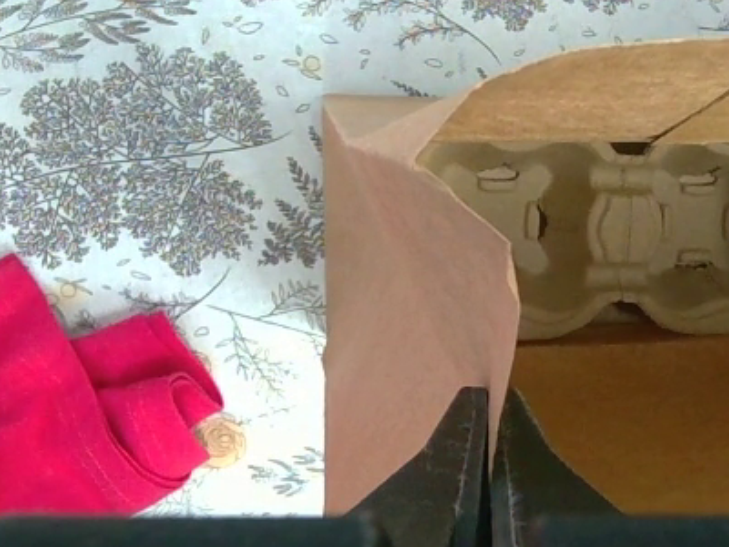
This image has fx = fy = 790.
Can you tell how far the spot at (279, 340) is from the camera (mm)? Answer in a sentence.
The range from the camera to the spot at (279, 340) is 407 millimeters.
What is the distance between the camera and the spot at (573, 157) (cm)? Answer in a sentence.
The spot at (573, 157) appears at a camera distance of 37.1 centimeters.
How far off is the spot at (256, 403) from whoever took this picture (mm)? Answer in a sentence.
In camera coordinates, the spot at (256, 403) has a depth of 411 millimeters.
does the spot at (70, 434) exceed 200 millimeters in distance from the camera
Yes.
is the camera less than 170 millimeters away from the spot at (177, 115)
No.
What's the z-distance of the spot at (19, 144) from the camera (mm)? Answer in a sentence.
The spot at (19, 144) sits 391 millimeters from the camera.
